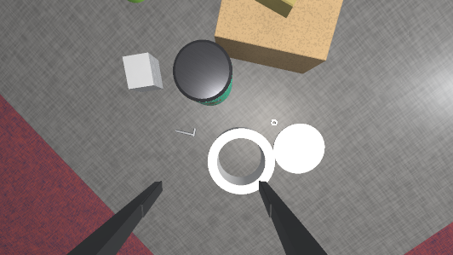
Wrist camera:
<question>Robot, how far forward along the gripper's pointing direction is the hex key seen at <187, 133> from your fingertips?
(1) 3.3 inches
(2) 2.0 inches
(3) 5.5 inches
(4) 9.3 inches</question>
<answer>4</answer>
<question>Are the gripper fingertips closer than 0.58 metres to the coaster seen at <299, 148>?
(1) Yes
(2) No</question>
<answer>1</answer>
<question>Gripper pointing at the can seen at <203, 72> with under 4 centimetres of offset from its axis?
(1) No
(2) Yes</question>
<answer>1</answer>
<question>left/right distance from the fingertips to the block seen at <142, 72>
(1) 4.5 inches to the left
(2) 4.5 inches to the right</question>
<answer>1</answer>
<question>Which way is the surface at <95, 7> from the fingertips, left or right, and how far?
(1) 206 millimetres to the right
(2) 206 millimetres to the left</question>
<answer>2</answer>
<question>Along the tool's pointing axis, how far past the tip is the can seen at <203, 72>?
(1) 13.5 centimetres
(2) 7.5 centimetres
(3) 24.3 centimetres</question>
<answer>1</answer>
